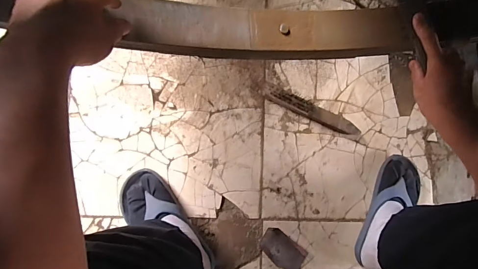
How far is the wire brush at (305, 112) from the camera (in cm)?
74.8
